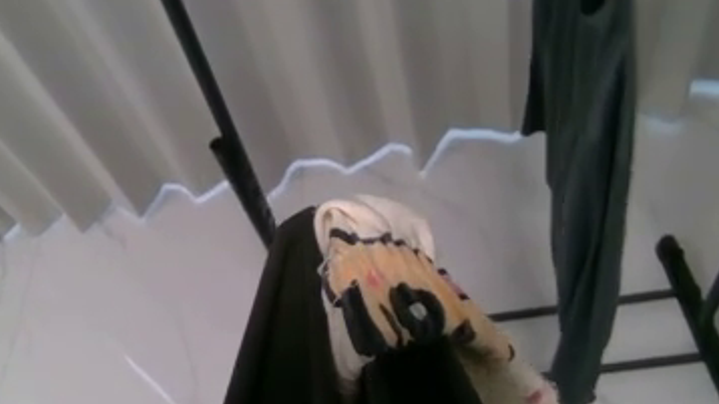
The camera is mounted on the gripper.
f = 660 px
**Straight-line distance, the surface at 149,246 to the surface at 199,380 in feet?**
1.4 feet

**Straight-line distance, the surface at 89,342 to the surface at 55,77 in feet?**
2.1 feet

**Straight-line distance, the surface at 227,53 to the surface at 691,95 in feet?**
3.6 feet

**Which of the surface at 199,380 and the surface at 691,95 is at the greater distance from the camera?**
The surface at 691,95

**I want to know how far the surface at 89,342 is from the camera. [feet]**
5.1 feet

**What is the depth value of the surface at 55,77 in feet?**
4.6 feet

